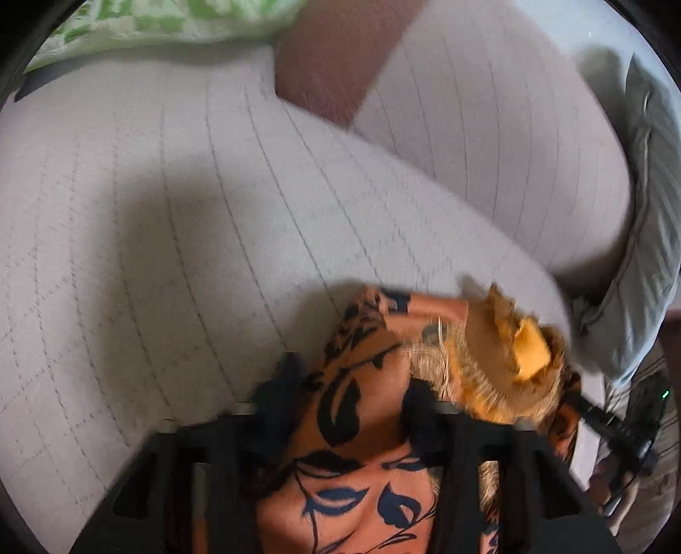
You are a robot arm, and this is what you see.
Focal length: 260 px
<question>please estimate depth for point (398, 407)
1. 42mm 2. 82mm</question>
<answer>2</answer>
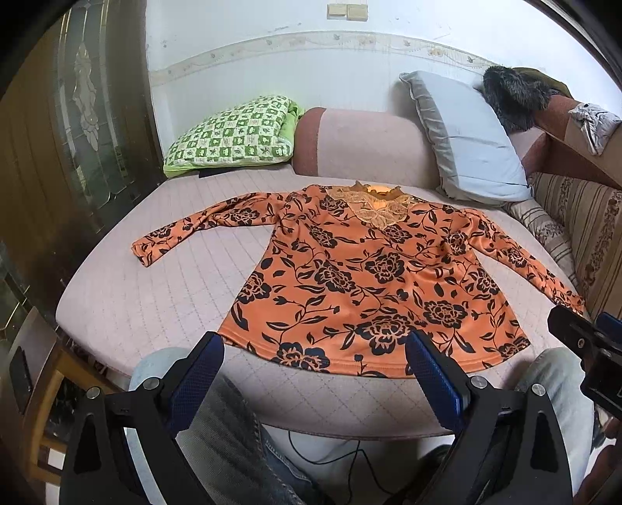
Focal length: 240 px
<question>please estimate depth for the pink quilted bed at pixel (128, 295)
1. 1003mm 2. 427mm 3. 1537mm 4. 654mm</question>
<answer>2</answer>
